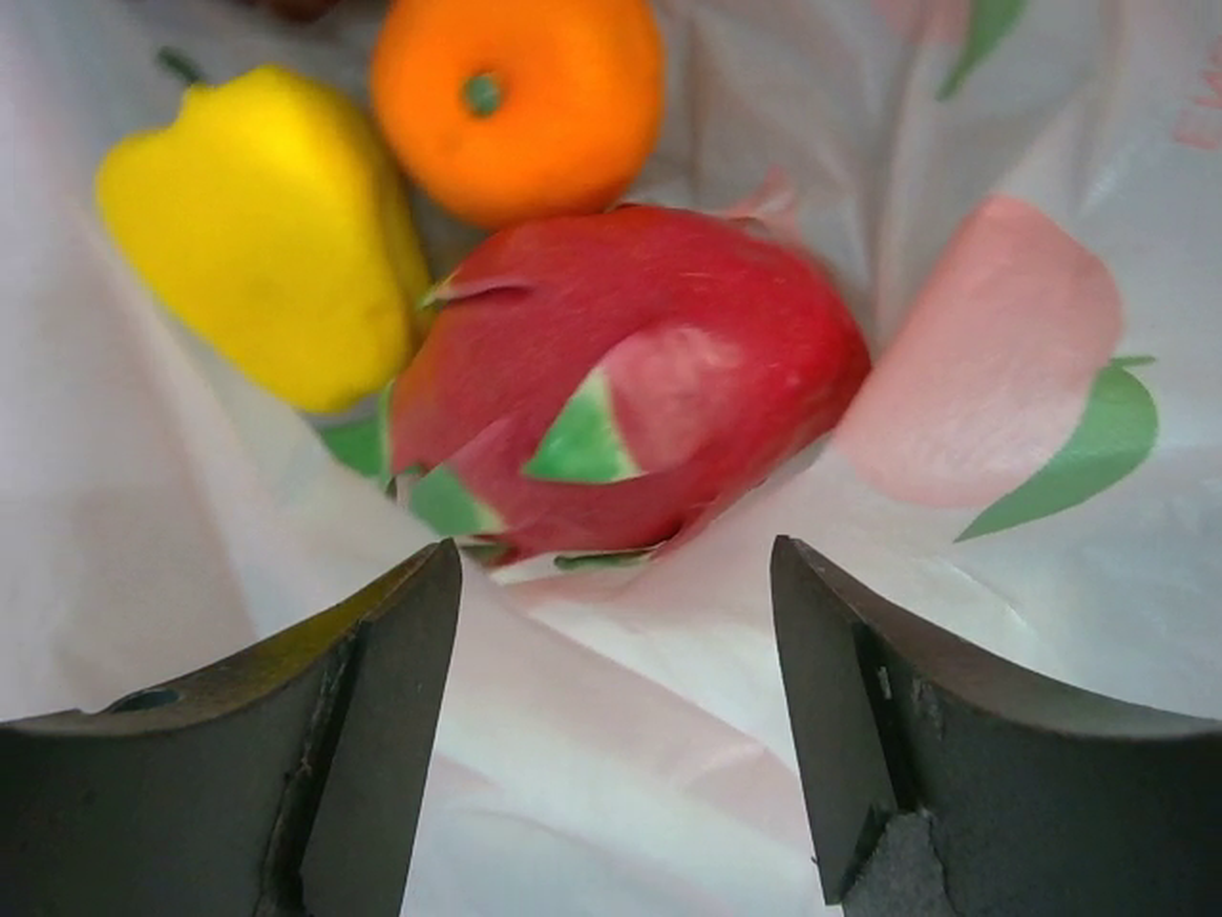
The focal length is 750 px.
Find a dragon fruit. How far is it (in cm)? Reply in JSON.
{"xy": [621, 367], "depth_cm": 16.1}
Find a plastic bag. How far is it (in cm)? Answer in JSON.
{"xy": [613, 774], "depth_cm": 27.2}
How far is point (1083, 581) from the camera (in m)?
0.167
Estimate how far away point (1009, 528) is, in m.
0.164
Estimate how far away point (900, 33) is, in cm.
19.3
